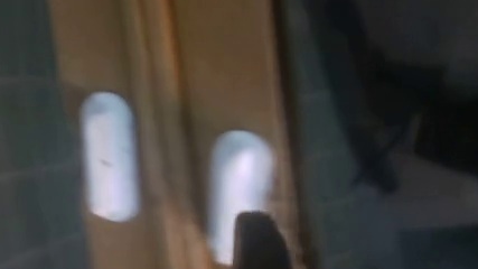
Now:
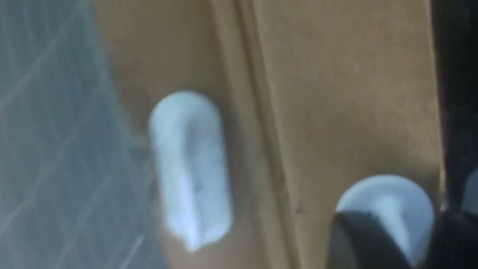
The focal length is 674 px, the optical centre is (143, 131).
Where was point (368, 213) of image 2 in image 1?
moved
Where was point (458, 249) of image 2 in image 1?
on the gripper
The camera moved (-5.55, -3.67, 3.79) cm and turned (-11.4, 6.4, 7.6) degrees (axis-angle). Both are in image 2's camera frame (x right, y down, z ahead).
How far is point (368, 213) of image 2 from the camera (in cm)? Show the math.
Match in image 1: it moved, so can't triangulate
Depth by eye ≈ 11.1 cm
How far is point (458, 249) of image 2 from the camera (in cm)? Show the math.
Match in image 1: it moves with the camera, so can't triangulate
Depth by eye ≈ 10.6 cm
